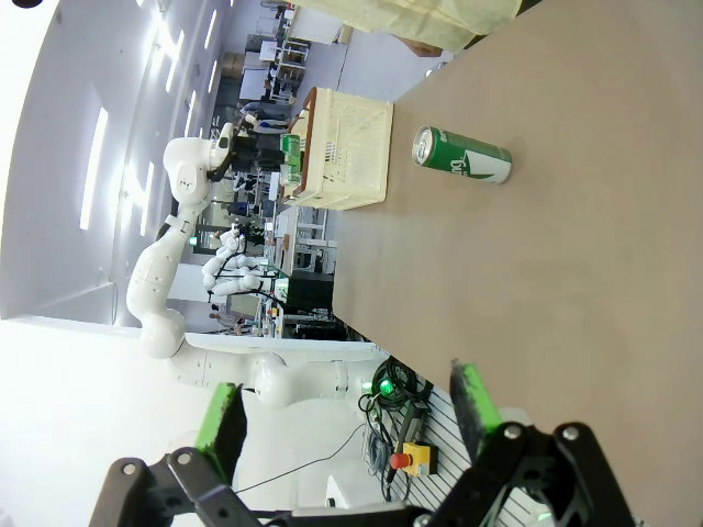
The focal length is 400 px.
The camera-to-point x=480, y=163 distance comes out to 0.48 m.
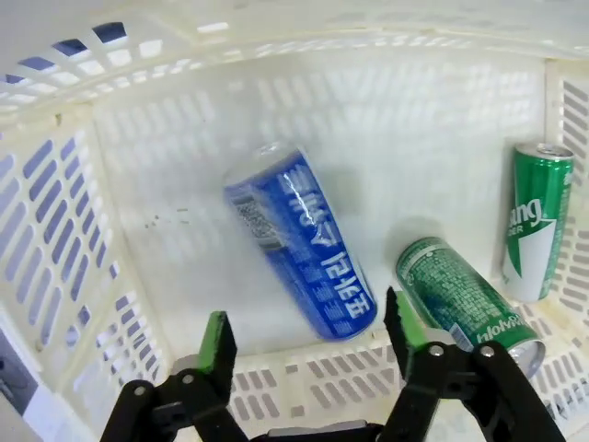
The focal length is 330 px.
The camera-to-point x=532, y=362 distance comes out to 0.14 m.
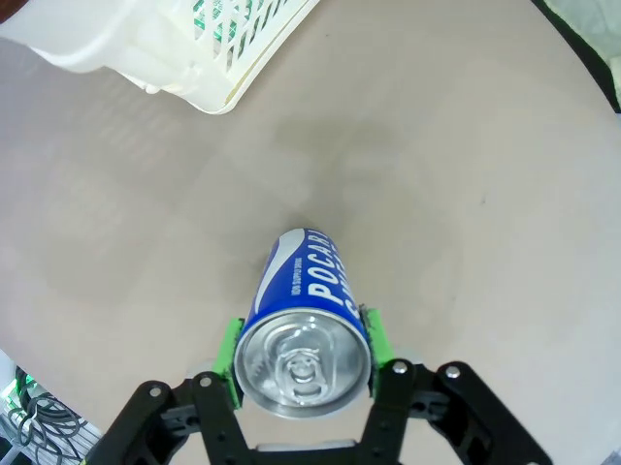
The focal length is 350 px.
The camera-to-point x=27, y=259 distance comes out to 0.24 m.
